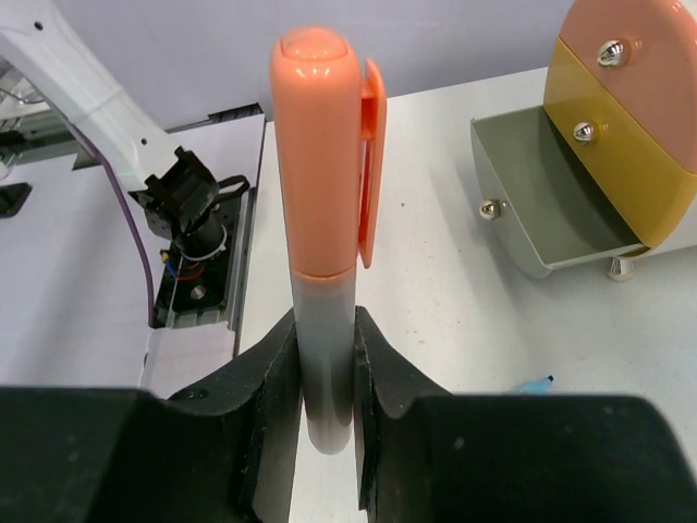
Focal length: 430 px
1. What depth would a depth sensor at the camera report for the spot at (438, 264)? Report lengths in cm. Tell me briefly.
Approximately 49.9 cm.
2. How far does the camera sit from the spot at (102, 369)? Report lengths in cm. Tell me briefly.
Roughly 50.8 cm.
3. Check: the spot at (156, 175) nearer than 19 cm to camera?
no
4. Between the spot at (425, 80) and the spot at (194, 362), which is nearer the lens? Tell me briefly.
Closer: the spot at (194, 362)
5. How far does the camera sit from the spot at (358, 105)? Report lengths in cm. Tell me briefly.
Somewhere near 6.6 cm.
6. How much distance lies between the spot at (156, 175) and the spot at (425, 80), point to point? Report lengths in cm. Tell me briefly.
Straight line: 50.4 cm.
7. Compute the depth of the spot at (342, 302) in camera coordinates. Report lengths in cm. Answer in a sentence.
The depth is 9.2 cm.
